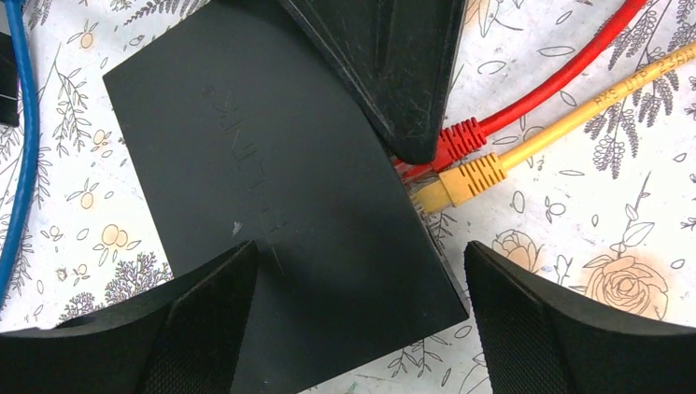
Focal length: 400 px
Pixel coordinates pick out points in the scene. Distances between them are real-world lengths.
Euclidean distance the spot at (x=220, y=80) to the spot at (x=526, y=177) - 12.9 cm
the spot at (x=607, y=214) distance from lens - 14.1 cm
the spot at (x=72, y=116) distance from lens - 22.4 cm
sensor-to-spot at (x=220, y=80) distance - 16.7 cm
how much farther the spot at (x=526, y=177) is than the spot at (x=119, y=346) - 8.4 cm
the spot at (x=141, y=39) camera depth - 21.4 cm
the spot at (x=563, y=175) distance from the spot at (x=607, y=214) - 2.1 cm
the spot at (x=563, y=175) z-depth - 14.6 cm
